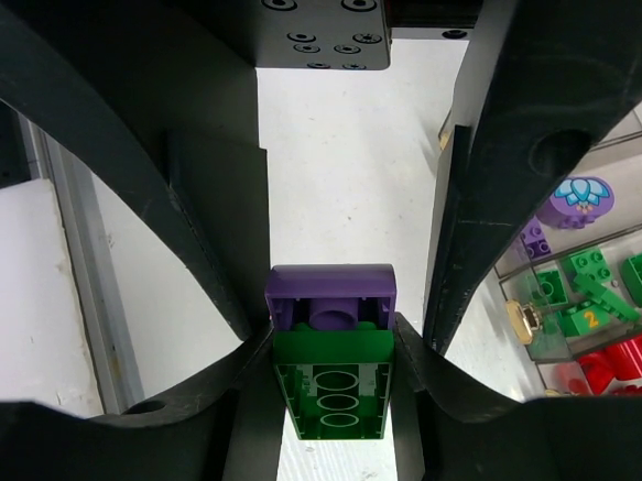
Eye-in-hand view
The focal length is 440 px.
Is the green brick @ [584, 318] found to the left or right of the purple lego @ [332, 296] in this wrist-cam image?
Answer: right
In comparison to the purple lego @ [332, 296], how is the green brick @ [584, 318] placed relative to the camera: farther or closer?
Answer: farther
